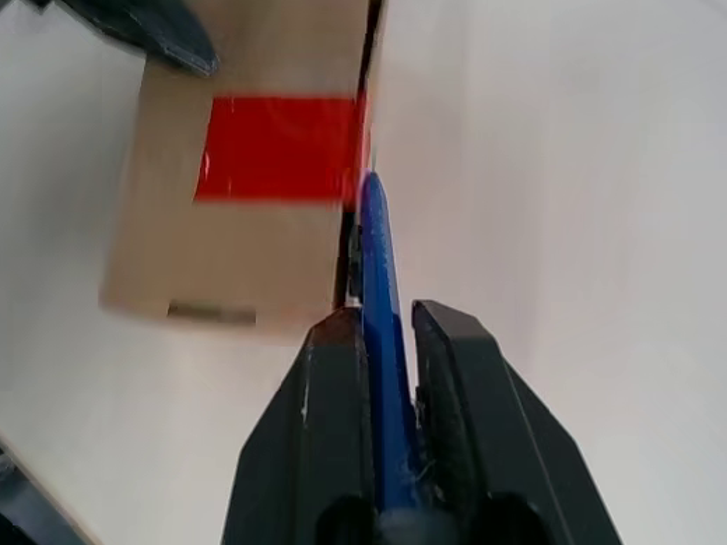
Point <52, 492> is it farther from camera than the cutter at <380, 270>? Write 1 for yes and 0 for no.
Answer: 1
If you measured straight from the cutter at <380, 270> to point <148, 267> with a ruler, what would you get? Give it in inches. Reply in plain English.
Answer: Estimated: 4in.
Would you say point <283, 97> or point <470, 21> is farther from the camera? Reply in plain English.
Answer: I think point <470, 21>.
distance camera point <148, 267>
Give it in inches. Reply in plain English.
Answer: Its depth is about 7in.
